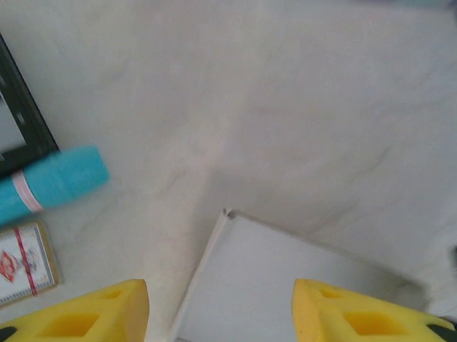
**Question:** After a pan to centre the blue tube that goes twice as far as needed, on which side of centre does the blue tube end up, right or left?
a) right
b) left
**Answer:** a)

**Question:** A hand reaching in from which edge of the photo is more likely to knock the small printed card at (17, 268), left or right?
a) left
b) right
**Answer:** a)

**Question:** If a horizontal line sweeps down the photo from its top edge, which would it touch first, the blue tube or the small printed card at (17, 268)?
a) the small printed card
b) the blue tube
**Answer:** b)

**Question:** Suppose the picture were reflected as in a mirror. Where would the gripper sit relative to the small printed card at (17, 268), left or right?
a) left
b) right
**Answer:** a)

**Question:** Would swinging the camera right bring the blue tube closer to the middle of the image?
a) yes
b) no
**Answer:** b)

